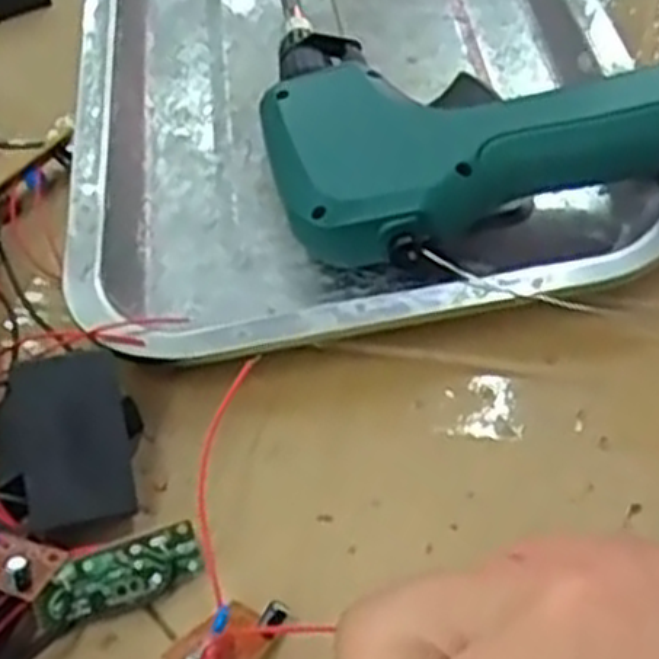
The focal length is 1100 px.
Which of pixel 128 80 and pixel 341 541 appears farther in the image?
pixel 128 80

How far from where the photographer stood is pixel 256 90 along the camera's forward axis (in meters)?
0.446

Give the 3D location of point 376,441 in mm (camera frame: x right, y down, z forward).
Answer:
(14, 34, 337)

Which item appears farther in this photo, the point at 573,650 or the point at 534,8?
the point at 534,8

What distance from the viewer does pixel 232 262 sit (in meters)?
0.389

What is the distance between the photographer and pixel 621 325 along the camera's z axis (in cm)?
34.5

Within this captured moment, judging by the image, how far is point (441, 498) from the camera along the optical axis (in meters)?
0.318

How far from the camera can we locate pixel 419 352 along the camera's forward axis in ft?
1.151

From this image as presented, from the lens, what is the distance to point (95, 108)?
1.404 ft

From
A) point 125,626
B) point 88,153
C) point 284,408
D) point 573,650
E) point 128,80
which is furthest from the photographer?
point 128,80

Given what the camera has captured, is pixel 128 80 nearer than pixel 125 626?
No

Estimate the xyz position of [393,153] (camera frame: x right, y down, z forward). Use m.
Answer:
(0.022, -0.060, 0.369)

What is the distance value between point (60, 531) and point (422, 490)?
101 mm

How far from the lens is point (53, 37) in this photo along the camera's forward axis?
508 mm

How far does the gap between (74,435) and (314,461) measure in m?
0.071

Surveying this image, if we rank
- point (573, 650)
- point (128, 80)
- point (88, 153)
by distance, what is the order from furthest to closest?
1. point (128, 80)
2. point (88, 153)
3. point (573, 650)

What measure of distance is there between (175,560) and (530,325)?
132 mm

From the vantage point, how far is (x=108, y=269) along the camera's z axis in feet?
1.234

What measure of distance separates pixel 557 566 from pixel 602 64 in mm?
251

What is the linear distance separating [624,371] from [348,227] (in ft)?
0.327

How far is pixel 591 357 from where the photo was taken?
0.340m

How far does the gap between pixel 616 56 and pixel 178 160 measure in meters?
0.174

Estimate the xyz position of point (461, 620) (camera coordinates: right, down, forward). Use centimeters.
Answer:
(2.7, 5.9, 22.5)
